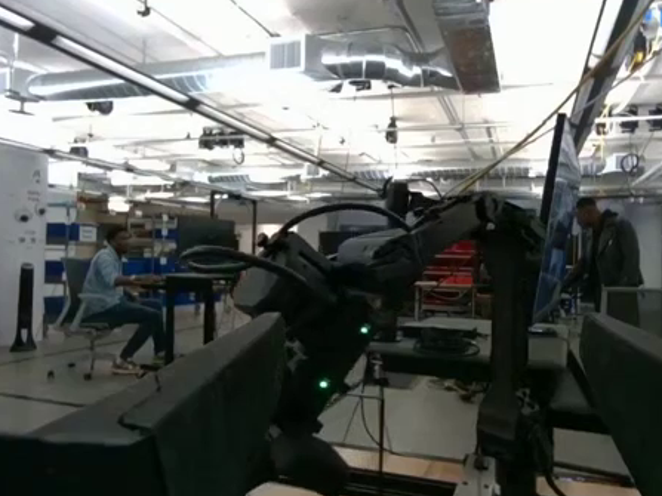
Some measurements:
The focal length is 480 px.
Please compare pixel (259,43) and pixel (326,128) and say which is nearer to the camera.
pixel (259,43)

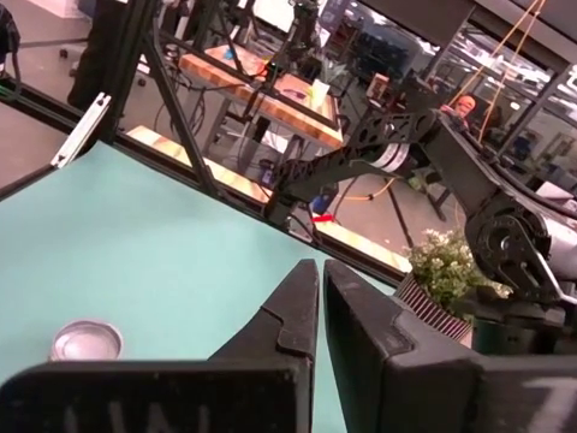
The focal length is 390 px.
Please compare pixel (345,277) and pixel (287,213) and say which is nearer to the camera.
pixel (345,277)

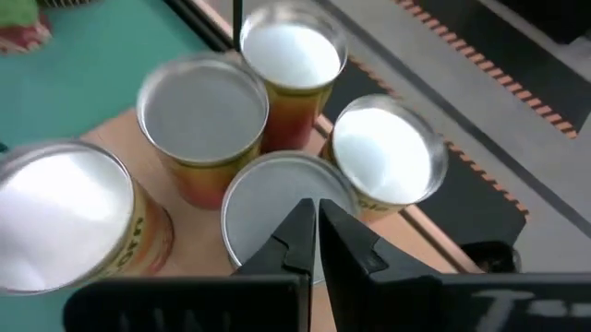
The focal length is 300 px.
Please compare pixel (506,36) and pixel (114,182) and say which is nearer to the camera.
pixel (114,182)

